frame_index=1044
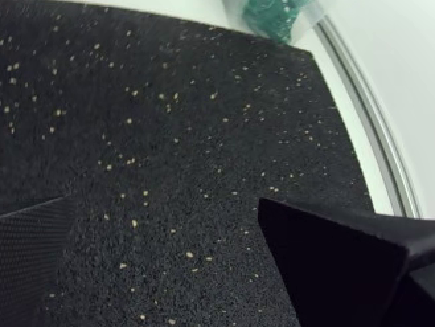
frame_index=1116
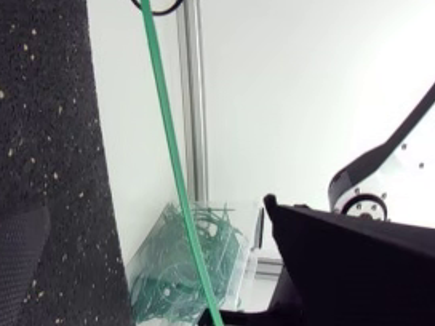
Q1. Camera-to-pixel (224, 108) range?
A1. 771 mm

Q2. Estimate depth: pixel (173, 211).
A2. 668 mm

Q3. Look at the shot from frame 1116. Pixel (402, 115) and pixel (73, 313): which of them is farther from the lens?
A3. pixel (402, 115)

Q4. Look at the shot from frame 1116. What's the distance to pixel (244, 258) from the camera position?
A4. 519 mm

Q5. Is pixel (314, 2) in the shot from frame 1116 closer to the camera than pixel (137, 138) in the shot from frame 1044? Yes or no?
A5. no

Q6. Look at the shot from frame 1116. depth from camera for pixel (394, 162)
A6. 271 mm

